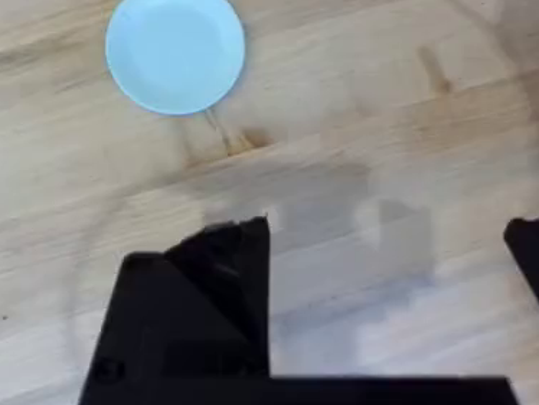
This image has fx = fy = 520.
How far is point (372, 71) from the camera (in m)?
0.453
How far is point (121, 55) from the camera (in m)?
0.436
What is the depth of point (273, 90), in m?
0.448
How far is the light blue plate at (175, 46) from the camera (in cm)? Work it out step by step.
Actual size ≈ 11.4 cm
Opposite edges: (105, 46), (244, 46)
Apparent size = 244 - 105 = 139 px
Distance from the camera = focal length × actual size / apparent size = 520 × 11.4 / 139 = 42.6 cm
